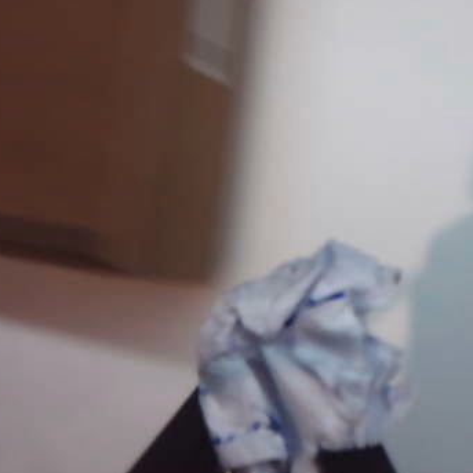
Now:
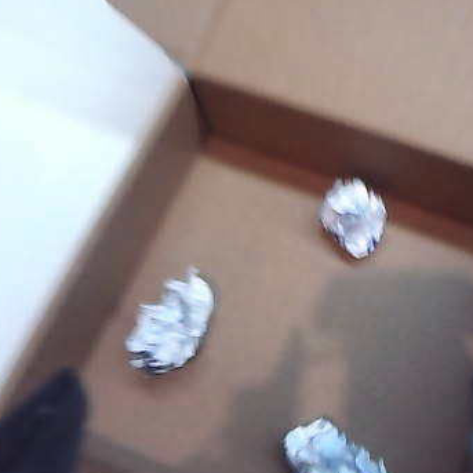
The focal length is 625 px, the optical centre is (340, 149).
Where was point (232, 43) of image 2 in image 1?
out of view
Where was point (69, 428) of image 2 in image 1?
on the gripper
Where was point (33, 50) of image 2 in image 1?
out of view
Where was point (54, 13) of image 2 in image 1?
out of view
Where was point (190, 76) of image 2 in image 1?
out of view
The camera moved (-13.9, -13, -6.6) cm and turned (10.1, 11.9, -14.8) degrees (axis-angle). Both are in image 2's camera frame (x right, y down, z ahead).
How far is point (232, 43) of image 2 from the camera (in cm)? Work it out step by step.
Match in image 1: out of view, so can't triangulate
Depth by eye: about 34.4 cm
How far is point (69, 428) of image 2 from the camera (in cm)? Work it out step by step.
Match in image 1: it moves with the camera, so can't triangulate
Depth by eye: about 9.0 cm
